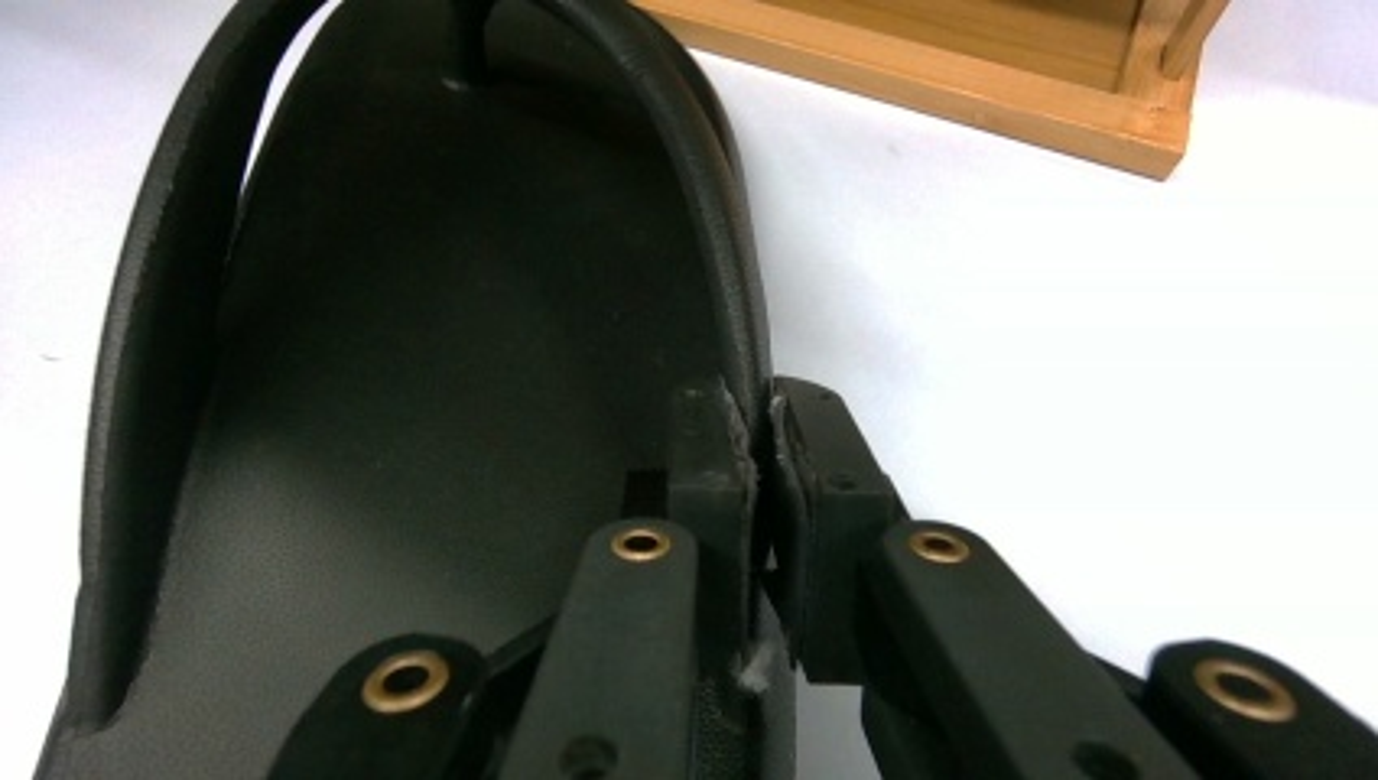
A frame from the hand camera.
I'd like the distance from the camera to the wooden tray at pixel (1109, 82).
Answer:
approx. 214 millimetres
